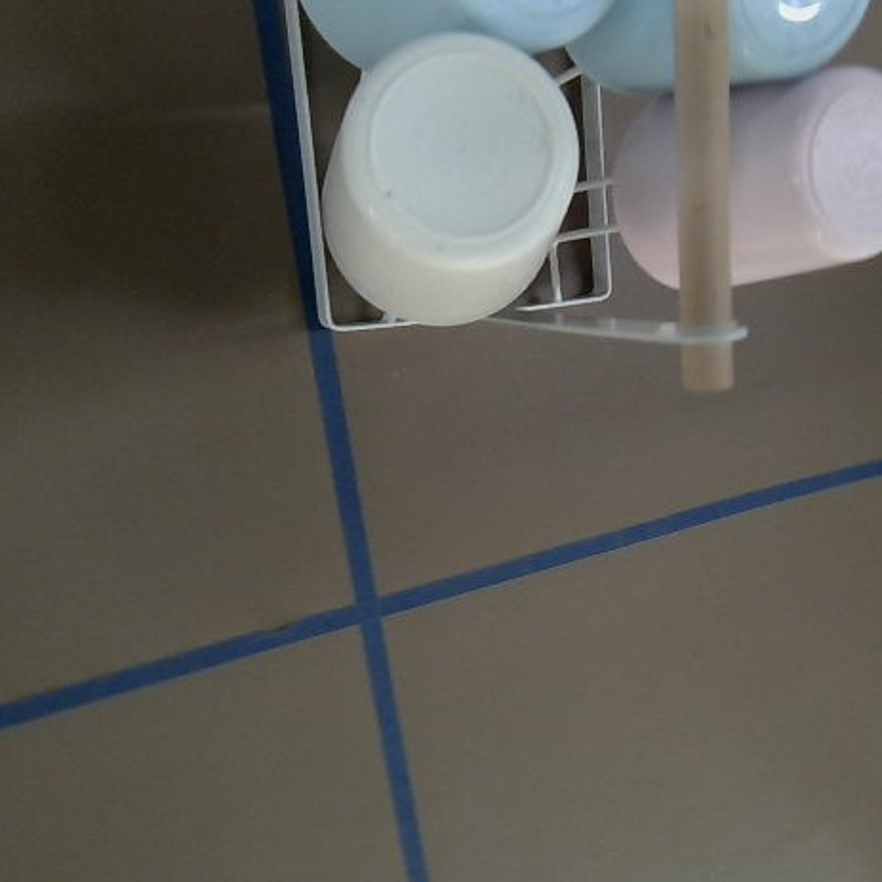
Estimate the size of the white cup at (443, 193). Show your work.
Physical span: about 7.2 cm
Endpoints: (394, 315), (503, 45)
Span in pixels = sqrt((503 - 394)^2 + (315 - 45)^2) = 291 px
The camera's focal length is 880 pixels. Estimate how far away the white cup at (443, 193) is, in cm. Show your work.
Depth = focal length * physical span / span in pixels = 880 * 7.2 / 291 = 21.8 cm
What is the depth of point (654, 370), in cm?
43.3
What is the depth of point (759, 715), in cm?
50.1
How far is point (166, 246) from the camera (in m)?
0.333
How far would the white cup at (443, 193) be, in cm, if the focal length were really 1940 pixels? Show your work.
Depth = focal length * physical span / span in pixels = 1940 * 7.2 / 291 = 48.0 cm
